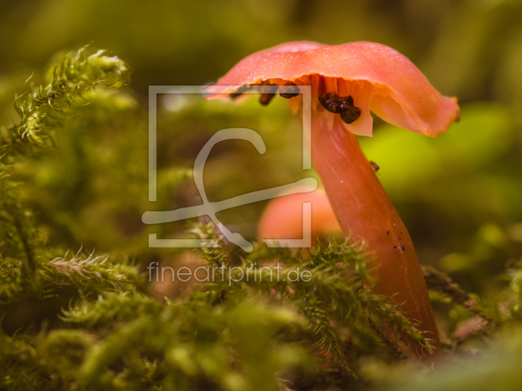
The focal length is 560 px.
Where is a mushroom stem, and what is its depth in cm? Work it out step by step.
Position in the image: (371, 222)
Edge pixels: (314, 110), (437, 350)
Apparent size = √((437 − 314)² + (350 − 110)²) = 270 px
Real size ≈ 3.3 cm
Distance = focal length × real size / apparent size = 560 × 3.3 / 270 = 6.8 cm
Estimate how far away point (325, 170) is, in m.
0.070
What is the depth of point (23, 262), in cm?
5.8
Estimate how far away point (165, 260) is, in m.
0.089
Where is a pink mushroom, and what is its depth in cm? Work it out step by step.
Position in the image: (341, 150)
Edge pixels: (314, 43), (438, 345)
Apparent size = √((438 − 314)² + (345 − 43)²) = 326 px
Real size ≈ 3.8 cm
Distance = focal length × real size / apparent size = 560 × 3.8 / 326 = 6.5 cm
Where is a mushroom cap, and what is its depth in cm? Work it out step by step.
Position in the image: (353, 79)
Edge pixels: (241, 60), (458, 105)
Apparent size = √((458 − 241)² + (105 − 60)²) = 222 px
Real size ≈ 2.4 cm
Distance = focal length × real size / apparent size = 560 × 2.4 / 222 = 6.1 cm
